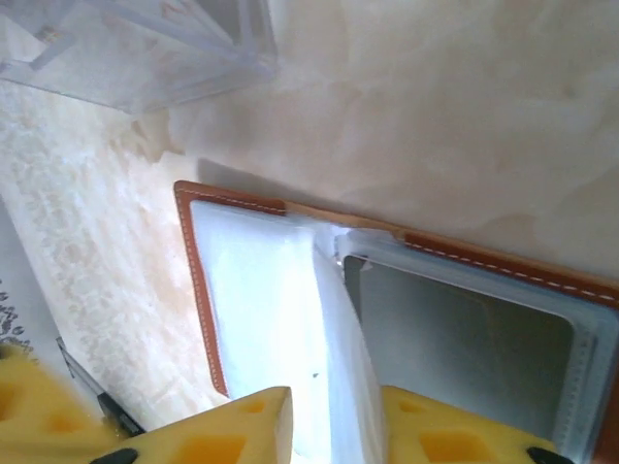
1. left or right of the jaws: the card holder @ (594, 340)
right
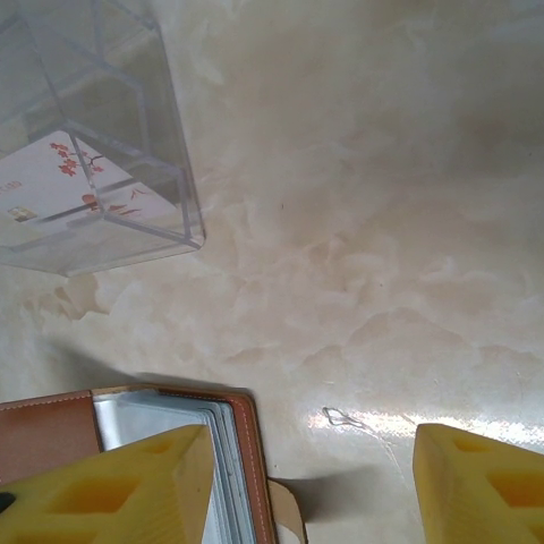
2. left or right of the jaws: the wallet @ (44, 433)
left
